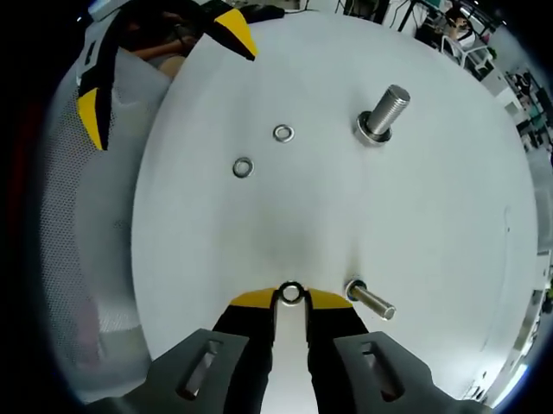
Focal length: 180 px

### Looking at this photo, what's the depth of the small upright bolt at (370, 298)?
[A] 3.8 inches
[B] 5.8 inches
A

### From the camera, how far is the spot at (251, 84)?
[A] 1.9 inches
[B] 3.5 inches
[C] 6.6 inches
C

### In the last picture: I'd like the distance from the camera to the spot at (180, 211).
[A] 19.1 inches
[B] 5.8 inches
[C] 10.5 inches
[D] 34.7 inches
B

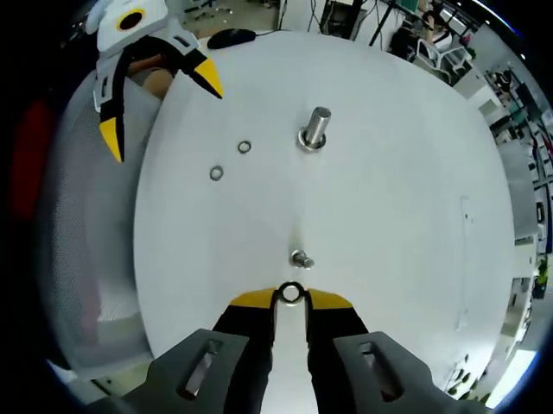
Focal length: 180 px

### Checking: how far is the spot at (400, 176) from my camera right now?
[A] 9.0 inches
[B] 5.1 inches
A

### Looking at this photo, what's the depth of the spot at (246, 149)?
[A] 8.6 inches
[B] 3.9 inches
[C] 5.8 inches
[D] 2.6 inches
A

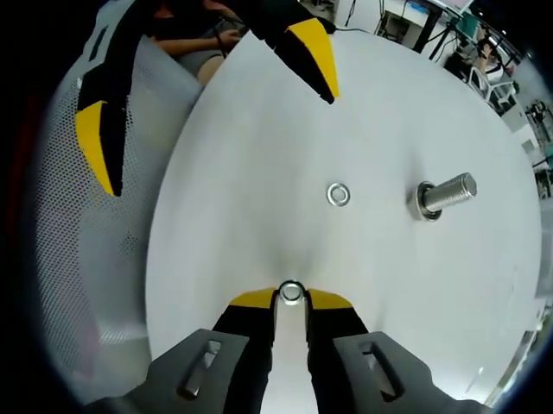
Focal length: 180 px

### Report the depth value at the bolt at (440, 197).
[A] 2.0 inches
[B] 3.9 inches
B

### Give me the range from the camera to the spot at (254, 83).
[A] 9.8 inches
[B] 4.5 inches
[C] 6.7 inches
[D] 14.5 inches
C

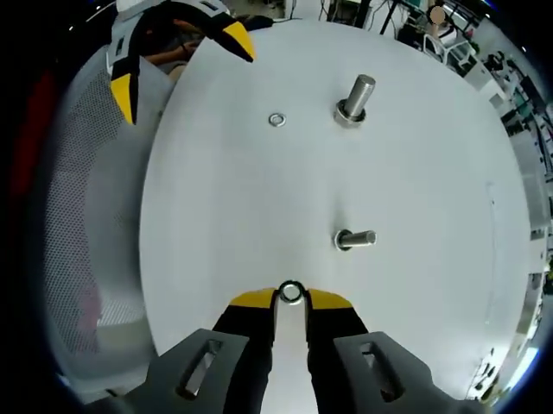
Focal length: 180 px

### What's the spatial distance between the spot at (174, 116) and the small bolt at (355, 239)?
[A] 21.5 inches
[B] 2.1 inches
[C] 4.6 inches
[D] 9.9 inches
D

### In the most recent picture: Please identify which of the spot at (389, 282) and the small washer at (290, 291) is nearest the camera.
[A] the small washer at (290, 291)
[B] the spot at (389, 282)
A

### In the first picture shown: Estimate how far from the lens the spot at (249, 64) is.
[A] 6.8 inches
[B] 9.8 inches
A

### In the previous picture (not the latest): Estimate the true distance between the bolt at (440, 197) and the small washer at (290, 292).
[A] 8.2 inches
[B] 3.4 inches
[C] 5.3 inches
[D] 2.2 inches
C

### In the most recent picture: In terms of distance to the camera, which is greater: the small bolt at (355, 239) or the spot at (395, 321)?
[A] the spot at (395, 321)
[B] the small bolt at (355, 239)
A

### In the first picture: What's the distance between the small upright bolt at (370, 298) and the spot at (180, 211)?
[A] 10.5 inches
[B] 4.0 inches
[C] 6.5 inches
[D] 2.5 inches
C

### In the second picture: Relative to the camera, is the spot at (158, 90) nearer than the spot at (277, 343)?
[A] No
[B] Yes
A

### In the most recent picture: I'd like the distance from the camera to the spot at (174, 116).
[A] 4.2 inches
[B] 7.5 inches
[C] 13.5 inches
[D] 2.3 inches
B

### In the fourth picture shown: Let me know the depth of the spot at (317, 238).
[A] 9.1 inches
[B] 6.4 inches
B

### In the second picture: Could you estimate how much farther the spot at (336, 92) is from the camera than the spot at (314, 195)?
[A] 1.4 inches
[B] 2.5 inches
A

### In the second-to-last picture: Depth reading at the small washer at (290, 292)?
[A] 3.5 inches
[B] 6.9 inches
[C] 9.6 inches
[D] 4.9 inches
D

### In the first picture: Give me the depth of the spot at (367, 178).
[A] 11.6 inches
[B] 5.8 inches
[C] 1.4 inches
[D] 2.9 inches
B

